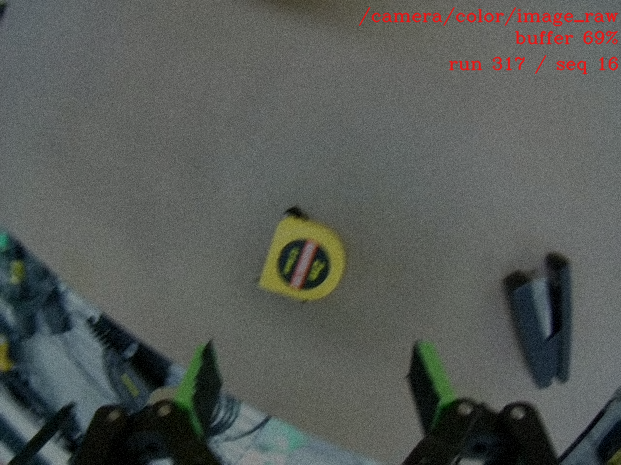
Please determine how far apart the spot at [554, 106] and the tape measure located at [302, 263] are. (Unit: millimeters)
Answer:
approximately 246 mm
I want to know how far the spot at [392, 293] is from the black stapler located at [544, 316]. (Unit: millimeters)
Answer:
approximately 131 mm
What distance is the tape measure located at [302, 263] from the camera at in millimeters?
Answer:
approximately 257 mm
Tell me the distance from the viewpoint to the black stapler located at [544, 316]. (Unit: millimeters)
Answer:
approximately 239 mm
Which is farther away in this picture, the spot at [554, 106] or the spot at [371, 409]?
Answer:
the spot at [371, 409]
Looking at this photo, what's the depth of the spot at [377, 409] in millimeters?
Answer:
approximately 301 mm
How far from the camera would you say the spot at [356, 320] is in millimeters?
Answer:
approximately 285 mm
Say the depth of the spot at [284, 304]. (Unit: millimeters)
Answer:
approximately 291 mm
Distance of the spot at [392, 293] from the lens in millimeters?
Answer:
approximately 277 mm
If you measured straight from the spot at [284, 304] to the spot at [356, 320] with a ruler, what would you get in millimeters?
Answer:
approximately 62 mm
